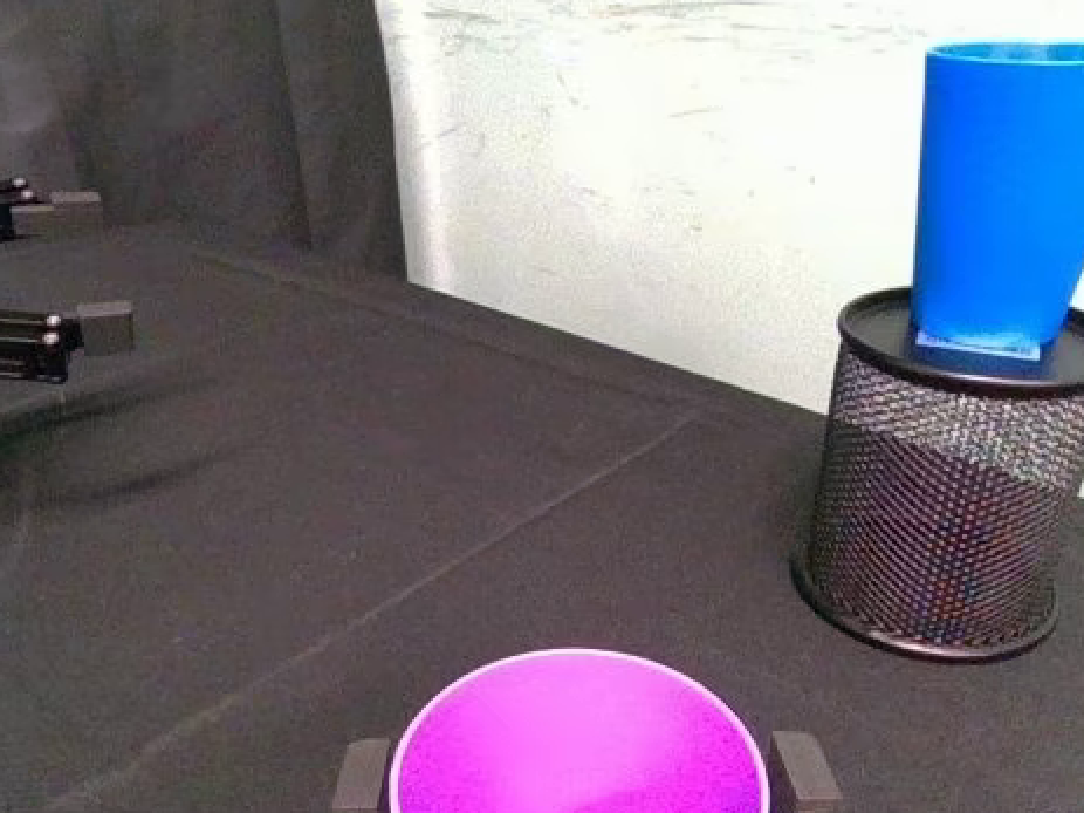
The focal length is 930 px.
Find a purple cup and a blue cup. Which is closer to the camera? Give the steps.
Purple cup: pixel (579, 795), depth ≈ 17.2 cm
Blue cup: pixel (1033, 127), depth ≈ 24.5 cm
Depths: 17.2 < 24.5
Closer: purple cup
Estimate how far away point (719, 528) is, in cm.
37.1
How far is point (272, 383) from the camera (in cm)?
51.3
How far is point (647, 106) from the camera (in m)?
0.790
